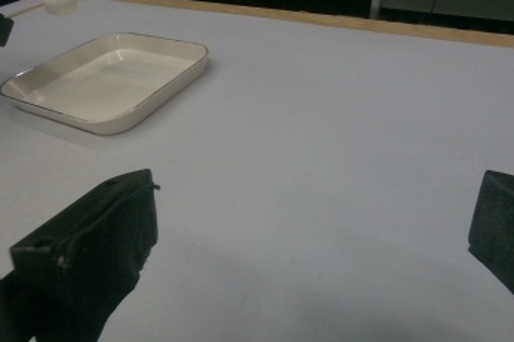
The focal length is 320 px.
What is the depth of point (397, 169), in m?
0.217
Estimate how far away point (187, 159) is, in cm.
23.2
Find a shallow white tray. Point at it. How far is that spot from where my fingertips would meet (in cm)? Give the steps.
Where the fingertips would meet: at (304, 182), depth ≈ 11.2 cm
Shallow white tray: at (102, 86), depth ≈ 31.4 cm
Ahead = object depth − fingertip depth = 31.4 − 11.2 = 20.2 cm
Right of the fingertips ≈ -18.2 cm
Down from the fingertips ≈ -8.3 cm
Distance = √(ahead² + right² + down²) = √(20.2² + (-18.2)² + (-8.3)²) = 28.4 cm
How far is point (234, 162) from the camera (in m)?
0.228
